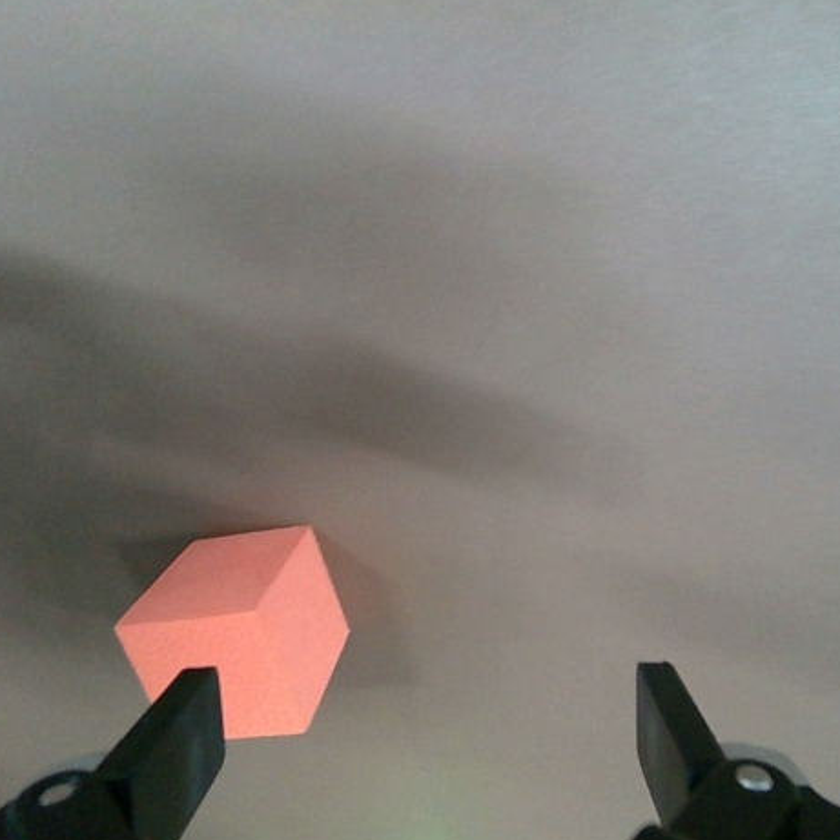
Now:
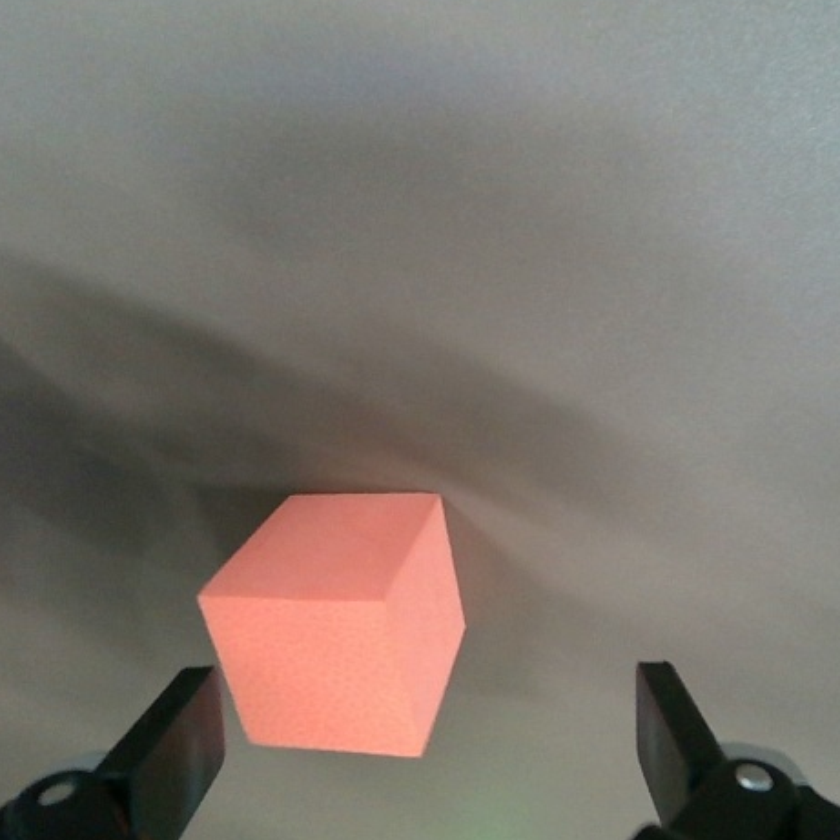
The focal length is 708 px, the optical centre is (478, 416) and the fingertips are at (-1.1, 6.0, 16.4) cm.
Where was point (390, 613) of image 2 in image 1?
[266, 622]
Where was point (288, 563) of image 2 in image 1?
[187, 591]
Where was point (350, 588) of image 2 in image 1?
[234, 606]
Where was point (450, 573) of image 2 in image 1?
[328, 587]
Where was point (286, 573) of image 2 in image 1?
[186, 599]
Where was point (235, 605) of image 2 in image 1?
[146, 630]
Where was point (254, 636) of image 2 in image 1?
[163, 653]
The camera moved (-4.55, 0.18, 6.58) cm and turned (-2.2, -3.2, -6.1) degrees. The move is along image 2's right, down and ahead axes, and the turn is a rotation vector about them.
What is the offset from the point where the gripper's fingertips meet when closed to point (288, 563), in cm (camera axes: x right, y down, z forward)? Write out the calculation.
Same point in image 1: (187, 591)
Lens distortion: small
Without the rotation = (187, 591) rotated by (2.2, 3.2, 6.1) degrees = (219, 530)
Parallax in x = 219 - 288 = -69 px
Pixels from centre = 219 - 478 = -259 px
Depth = (focal length · move right - pixels from centre · move ahead) / parallax = (708 · (-4.55) - (-259) · 6.58) / (-69) = (-3221.4 - (-1704.22)) / (-69) = -1517.18 / (-69) = 22.0 cm
Right of the camera = (x - centre x) · depth / focal length = (288 - 478) · 22.0 / 708 = -5.9 cm
Down from the camera = (y - centre y) · depth / focal length = (563 - 416) · 22.0 / 708 = 4.6 cm
Offset = (right, down, depth) - fingertips = (-5.9, 4.6, 22.0) - (-1.1, 6.0, 16.4) = (-4.8, -1.4, 5.6) cm
Is that point where the fingertips would close? no
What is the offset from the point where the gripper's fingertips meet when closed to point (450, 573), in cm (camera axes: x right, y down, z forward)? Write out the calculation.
Same point in image 1: (328, 587)
Lens distortion: small
Without the rotation = (328, 587) rotated by (2.2, 3.2, 6.1) degrees = (354, 542)
Parallax in x = 354 - 450 = -96 px
Pixels from centre = 354 - 478 = -124 px
Depth = (focal length · move right - pixels from centre · move ahead) / parallax = (708 · (-4.55) - (-124) · 6.58) / (-96) = (-3221.4 - (-815.92)) / (-96) = -2405.48 / (-96) = 25.1 cm
Right of the camera = (x - centre x) · depth / focal length = (450 - 478) · 25.1 / 708 = -1.0 cm
Down from the camera = (y - centre y) · depth / focal length = (573 - 416) · 25.1 / 708 = 5.6 cm
Offset = (right, down, depth) - fingertips = (-1.0, 5.6, 25.1) - (-1.1, 6.0, 16.4) = (0.1, -0.4, 8.7) cm
Is that point where the fingertips would close? no
